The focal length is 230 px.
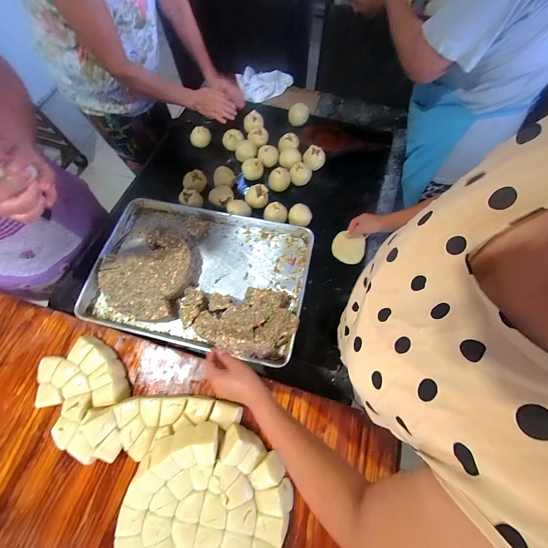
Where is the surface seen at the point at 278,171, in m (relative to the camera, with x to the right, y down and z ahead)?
(0.015, -0.338, 0.774)

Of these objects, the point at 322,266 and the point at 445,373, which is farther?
the point at 322,266

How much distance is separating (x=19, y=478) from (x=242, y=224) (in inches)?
31.54

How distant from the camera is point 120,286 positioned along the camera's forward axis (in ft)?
2.106

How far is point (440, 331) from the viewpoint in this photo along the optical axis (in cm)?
21.8

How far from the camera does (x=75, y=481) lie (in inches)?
20.33

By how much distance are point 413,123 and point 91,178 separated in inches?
86.72

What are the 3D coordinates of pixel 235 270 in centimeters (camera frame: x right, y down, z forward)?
(-11.7, -1.2, 72.1)

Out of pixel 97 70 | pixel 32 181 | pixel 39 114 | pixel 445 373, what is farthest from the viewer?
pixel 39 114

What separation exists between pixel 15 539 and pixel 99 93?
1.221m

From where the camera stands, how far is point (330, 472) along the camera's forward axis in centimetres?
29.6

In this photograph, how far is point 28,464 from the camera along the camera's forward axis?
52.3 cm

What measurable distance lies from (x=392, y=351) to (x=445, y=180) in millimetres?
809

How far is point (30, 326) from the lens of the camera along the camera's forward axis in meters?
0.634

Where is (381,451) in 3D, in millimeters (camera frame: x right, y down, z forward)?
(236, 388, 511)

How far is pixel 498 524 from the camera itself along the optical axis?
0.137 metres

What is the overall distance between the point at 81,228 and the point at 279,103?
90.4 cm

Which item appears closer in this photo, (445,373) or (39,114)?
(445,373)

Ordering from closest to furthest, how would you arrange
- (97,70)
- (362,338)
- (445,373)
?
(445,373) → (362,338) → (97,70)

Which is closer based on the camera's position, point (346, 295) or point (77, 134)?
point (346, 295)

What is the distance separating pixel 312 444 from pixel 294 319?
0.291 metres

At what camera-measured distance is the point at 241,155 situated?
0.837 m

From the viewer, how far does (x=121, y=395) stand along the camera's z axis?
548mm
